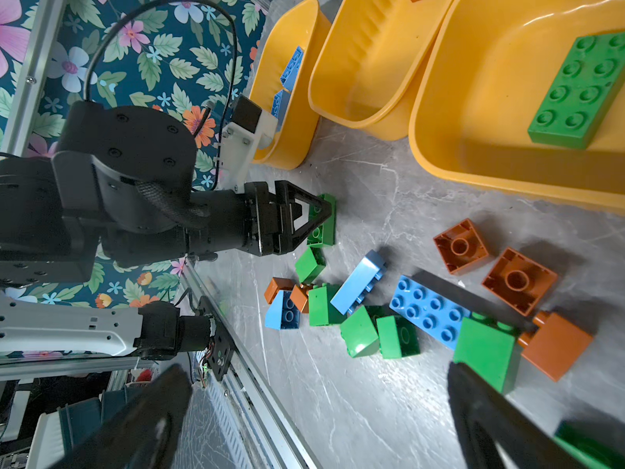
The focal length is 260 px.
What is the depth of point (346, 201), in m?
0.341
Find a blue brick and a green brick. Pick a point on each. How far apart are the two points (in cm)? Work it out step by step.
Blue brick: at (437, 315), depth ≈ 21.4 cm
Green brick: at (398, 339), depth ≈ 22.1 cm
Difference in the image plane ≈ 3.6 cm
Depth difference = 22.1 - 21.4 = 0.7 cm
Distance = sqrt(difference in the image plane^2 + depth difference^2) = sqrt(3.6^2 + 0.7^2) = 3.7 cm
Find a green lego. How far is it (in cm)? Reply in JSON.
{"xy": [588, 82], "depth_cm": 17.0}
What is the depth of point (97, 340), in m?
0.375
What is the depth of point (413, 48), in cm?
30.7
